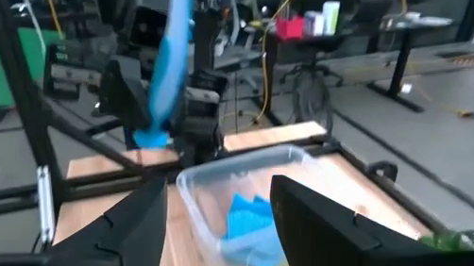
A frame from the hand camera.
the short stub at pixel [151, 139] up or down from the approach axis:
down
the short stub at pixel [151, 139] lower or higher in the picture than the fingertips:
higher
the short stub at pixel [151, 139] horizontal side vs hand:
left
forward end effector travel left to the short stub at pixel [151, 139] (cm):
14.6
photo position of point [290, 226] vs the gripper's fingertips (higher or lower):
lower
